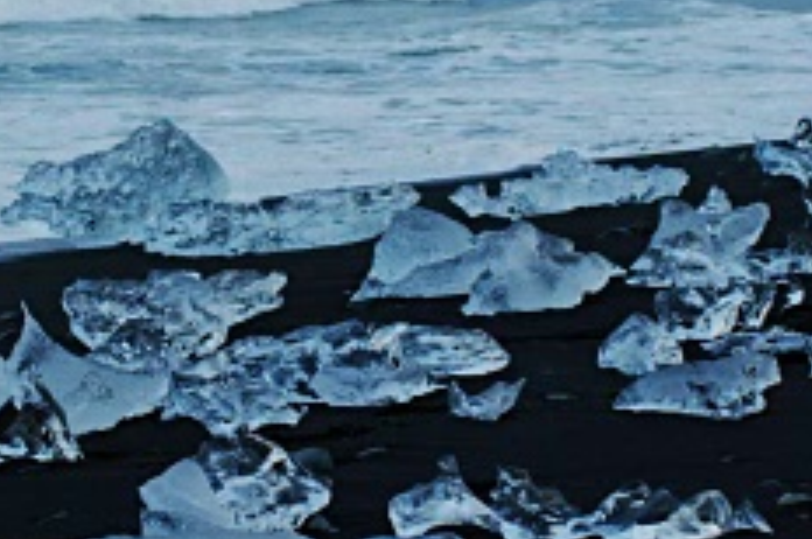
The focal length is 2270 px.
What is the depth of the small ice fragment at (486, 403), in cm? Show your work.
Edge pixels: (446, 404), (520, 399)
Real size ≈ 14.4 cm
Size in the image = √((520 − 446)² + (404 − 399)²) = 74 px
Depth = focal length × real size ÷ size in the image = 2270 × 14.4 ÷ 74 = 441.7 cm
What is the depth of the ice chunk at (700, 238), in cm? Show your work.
Edge pixels: (633, 262), (757, 262)
Real size ≈ 32.3 cm
Size in the image = 757 − 633 = 124 px
Depth = focal length × real size ÷ size in the image = 2270 × 32.3 ÷ 124 = 591.3 cm
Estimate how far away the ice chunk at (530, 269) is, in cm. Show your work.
Edge pixels: (472, 282), (618, 273)
Real size ≈ 36.4 cm
Size in the image = √((618 − 472)² + (282 − 273)²) = 146 px
Depth = focal length × real size ÷ size in the image = 2270 × 36.4 ÷ 146 = 565.9 cm
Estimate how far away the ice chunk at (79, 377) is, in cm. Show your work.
Edge pixels: (17, 340), (157, 409)
Real size ≈ 30.4 cm
Size in the image = √((157 − 17)² + (409 − 340)²) = 156 px
Depth = focal length × real size ÷ size in the image = 2270 × 30.4 ÷ 156 = 442.4 cm
